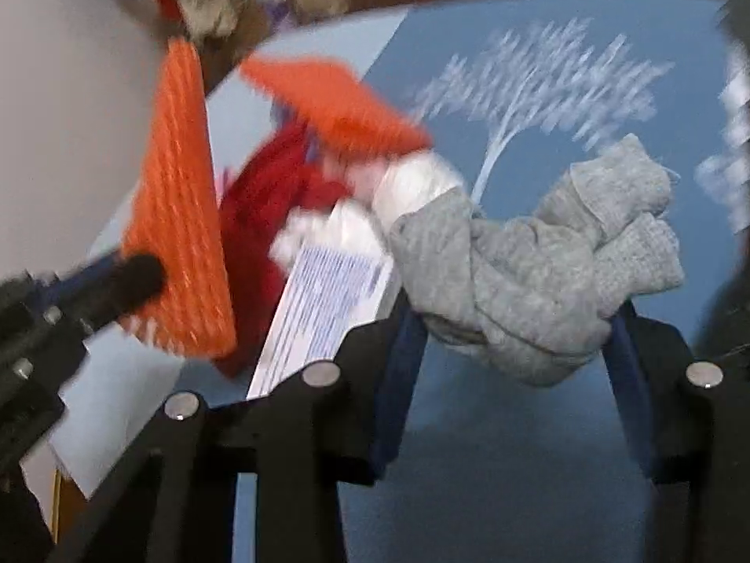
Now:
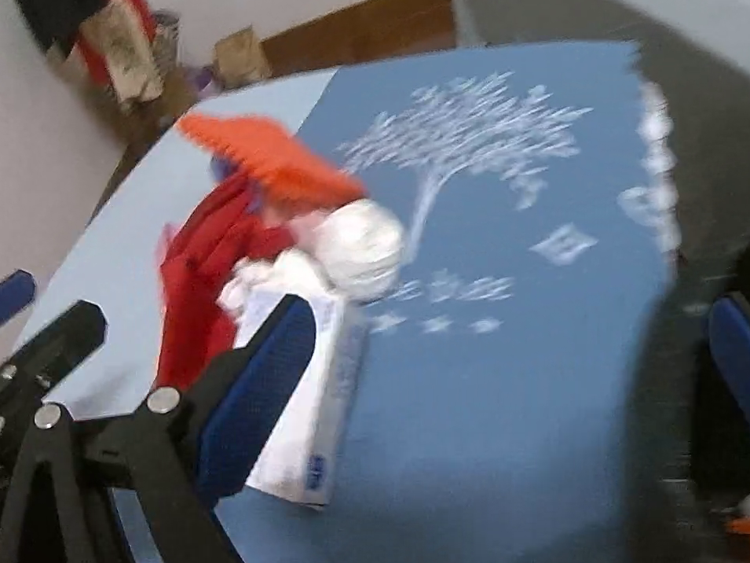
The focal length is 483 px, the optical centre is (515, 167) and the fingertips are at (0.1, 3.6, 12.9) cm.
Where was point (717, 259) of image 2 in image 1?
out of view
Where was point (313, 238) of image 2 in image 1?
[371, 191]
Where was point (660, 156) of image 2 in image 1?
[742, 124]
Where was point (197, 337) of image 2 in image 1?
[247, 292]
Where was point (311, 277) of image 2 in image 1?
[366, 232]
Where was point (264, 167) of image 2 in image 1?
[322, 115]
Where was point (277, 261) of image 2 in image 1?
[332, 213]
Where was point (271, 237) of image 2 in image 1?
[327, 188]
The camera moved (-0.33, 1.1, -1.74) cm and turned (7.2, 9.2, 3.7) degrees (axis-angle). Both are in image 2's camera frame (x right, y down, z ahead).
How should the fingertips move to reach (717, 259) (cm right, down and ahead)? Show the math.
In image 1: out of view, so can't triangulate
Depth by eye ≈ 21.9 cm
Right of the camera ≈ 9.9 cm
Down from the camera ≈ 4.5 cm
Offset = (right, down, depth) - fingertips = (9.9, 4.5, 21.9) - (0.1, 3.6, 12.9) = (9.8, 0.9, 9.0) cm
If I closed now, would that point be between the fingertips? no
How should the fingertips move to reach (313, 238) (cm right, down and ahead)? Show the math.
In image 1: (371, 191)
Lens distortion: too large to triangulate
Depth by eye ≈ 26.8 cm
Right of the camera ≈ -12.0 cm
Down from the camera ≈ 4.2 cm
Offset = (right, down, depth) - fingertips = (-12.0, 4.2, 26.8) - (0.1, 3.6, 12.9) = (-12.1, 0.6, 13.9) cm
If I closed now, would that point be between the fingertips? no
